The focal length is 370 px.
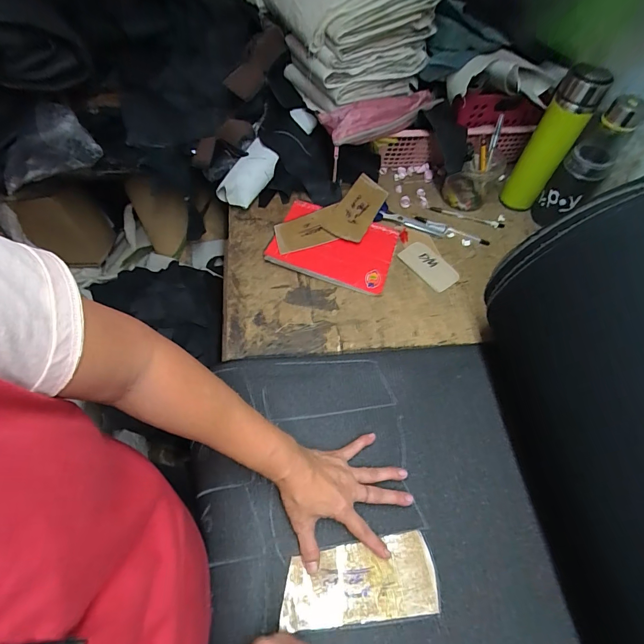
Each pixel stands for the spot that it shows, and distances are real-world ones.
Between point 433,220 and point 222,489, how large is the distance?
0.562m

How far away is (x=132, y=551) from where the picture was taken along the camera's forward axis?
24.6 cm

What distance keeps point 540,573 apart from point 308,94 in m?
0.813

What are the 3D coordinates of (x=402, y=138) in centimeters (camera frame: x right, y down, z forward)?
(14.5, -33.1, 66.2)

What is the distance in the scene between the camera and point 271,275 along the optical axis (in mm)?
604

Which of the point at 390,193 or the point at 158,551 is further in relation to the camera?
the point at 390,193

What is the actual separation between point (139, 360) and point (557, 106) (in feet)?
2.229

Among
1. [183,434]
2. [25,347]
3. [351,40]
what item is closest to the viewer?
[25,347]

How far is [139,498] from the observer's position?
26.9 centimetres

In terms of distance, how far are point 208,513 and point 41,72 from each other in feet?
2.306

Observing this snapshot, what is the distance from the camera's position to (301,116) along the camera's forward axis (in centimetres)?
72.4

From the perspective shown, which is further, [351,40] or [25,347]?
[351,40]

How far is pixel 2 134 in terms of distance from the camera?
2.174 feet

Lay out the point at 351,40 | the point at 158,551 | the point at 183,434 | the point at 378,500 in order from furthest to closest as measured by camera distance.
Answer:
1. the point at 351,40
2. the point at 378,500
3. the point at 183,434
4. the point at 158,551

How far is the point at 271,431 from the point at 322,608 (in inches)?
7.33

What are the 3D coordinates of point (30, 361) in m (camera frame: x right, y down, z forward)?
(-0.176, 0.024, 0.222)

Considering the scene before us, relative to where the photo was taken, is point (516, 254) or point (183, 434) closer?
point (183, 434)

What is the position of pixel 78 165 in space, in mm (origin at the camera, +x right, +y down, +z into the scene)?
(-447, -287, 673)

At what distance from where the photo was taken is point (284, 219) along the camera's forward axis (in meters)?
0.653

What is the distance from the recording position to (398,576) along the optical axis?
1.288ft

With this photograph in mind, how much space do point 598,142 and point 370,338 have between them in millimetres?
465

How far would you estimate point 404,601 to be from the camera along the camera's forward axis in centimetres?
38.1

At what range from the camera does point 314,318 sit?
561 mm
